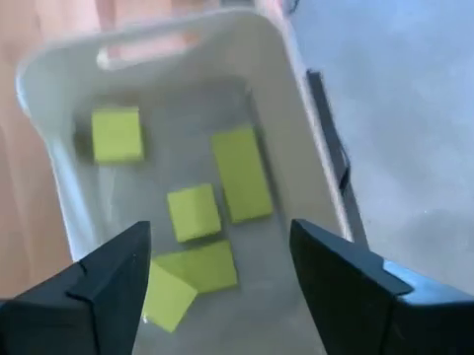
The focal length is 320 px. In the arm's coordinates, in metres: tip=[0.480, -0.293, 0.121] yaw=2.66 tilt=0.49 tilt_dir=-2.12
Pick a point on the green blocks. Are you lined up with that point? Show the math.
Green blocks: pixel (193, 213)
Where the gripper would land: (205, 226)
Error right in the picture ≈ -0.009 m
Error up in the picture ≈ 0.008 m
Picture right, in the arm's axes = (cos(yaw), sin(yaw)) = (cos(2.66), sin(2.66)) = (-0.886, 0.463)
Picture up, in the arm's axes = (-sin(yaw), cos(yaw)) = (-0.463, -0.886)
Move = error right × picture right + error up × picture up = -0.009 × (-0.886, 0.463) + 0.008 × (-0.463, -0.886) = (0.004, -0.011) m
Goal = tip + move = (0.480, -0.293) + (0.004, -0.011) = (0.484, -0.304) m
Distance to move = √(0.004² + (-0.011)²) = 0.012 m
Lined up (within 0.02 m)? 0.012 < 0.02, so yes
